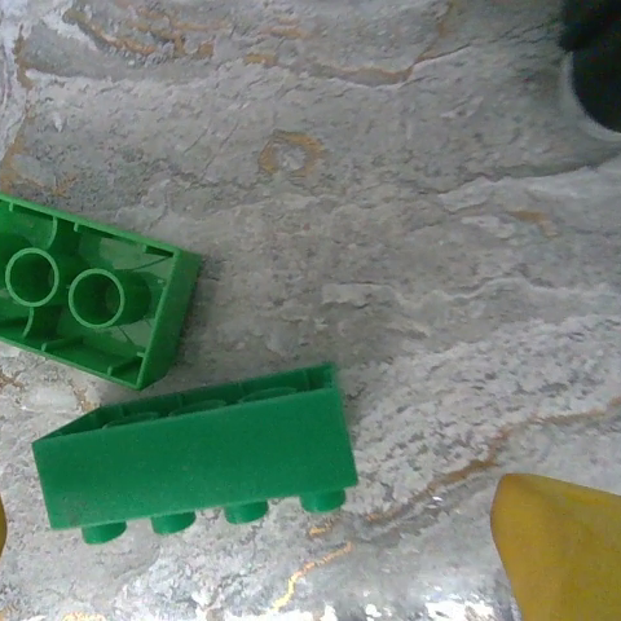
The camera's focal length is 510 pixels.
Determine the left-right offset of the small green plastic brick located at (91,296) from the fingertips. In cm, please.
left by 3.7 centimetres

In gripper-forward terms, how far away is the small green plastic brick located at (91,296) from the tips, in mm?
40 millimetres

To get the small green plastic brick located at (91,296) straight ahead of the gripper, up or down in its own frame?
up

